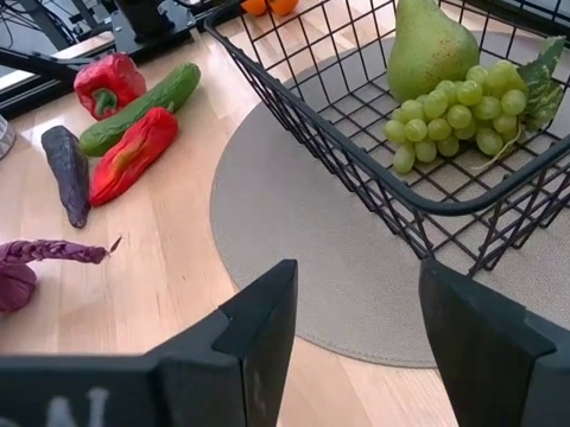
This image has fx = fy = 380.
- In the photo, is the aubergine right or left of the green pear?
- Left
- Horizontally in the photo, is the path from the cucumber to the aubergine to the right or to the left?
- Left
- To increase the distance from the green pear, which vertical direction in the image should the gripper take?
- Down
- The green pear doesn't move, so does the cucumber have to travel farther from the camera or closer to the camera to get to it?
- Closer
